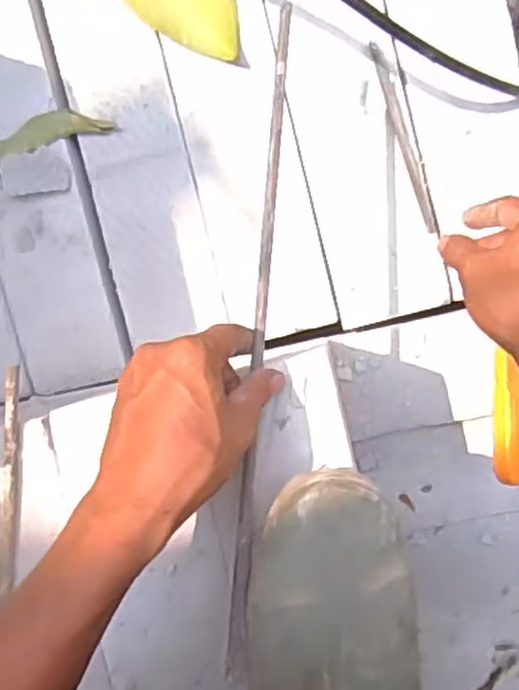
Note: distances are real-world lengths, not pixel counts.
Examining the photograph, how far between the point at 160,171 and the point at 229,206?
0.236 feet

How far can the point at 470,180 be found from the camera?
24.87 inches

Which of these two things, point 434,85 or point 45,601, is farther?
point 434,85

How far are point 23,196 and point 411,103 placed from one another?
0.359 meters

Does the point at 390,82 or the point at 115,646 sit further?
the point at 390,82

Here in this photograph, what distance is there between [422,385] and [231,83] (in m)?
0.321

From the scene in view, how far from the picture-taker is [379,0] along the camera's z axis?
639 millimetres

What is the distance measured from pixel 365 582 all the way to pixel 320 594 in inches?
1.06

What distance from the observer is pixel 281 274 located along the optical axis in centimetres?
65.2

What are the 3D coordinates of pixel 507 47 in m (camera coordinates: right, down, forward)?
(0.213, -0.255, 0.623)

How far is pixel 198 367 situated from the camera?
38.6 centimetres

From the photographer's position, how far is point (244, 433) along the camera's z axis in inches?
16.07

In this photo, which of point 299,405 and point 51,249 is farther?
point 51,249

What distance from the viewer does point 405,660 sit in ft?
1.357

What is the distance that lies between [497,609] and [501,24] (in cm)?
52.9

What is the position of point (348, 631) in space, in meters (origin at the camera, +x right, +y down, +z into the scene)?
(0.051, 0.166, 0.411)

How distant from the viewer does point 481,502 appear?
666 millimetres

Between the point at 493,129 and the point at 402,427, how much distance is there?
0.903 ft

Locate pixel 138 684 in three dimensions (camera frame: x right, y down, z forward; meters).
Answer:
(-0.084, 0.235, 0.491)

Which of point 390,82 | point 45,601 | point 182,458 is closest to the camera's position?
point 45,601

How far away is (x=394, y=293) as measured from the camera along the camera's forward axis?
2.110 ft

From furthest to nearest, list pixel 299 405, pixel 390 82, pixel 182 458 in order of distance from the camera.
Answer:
pixel 390 82 > pixel 299 405 > pixel 182 458

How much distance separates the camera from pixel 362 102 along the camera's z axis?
0.634 meters
